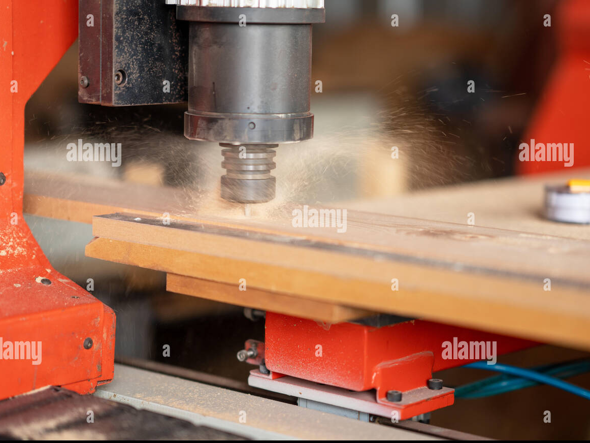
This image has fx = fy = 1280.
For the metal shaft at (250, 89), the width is 11.5 centimeters.
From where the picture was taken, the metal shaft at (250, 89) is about 120.5 centimeters away.
